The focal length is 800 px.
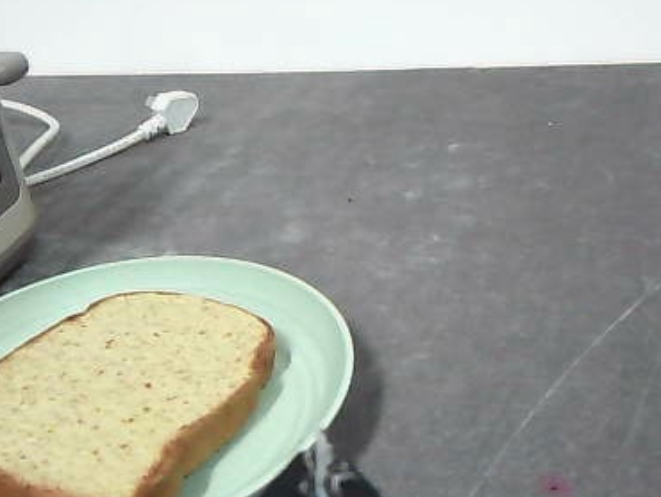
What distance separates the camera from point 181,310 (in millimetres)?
371

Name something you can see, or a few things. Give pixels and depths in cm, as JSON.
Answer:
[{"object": "plate", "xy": [306, 336], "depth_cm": 36.0}, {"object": "bread", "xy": [92, 410], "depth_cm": 30.8}]

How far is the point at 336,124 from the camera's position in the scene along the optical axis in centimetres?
65.0

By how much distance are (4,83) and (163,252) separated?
128 millimetres

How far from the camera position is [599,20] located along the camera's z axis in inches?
27.69

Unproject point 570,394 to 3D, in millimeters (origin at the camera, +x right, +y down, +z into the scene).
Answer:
(100, 60, 331)

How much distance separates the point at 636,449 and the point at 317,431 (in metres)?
0.120

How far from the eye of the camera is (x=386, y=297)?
41.1cm

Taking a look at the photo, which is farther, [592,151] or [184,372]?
[592,151]

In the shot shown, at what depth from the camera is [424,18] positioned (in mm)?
734

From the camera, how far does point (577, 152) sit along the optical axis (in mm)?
556

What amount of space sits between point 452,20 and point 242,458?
1.724ft

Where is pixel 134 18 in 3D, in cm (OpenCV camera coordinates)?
(-18.6, -21.8, 78.8)

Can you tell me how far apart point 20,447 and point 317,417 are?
0.111 m

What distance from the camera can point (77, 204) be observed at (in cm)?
54.9

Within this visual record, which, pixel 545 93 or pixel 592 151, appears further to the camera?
pixel 545 93

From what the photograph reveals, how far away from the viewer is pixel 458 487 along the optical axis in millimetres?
290

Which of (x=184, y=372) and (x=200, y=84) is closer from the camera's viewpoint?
(x=184, y=372)
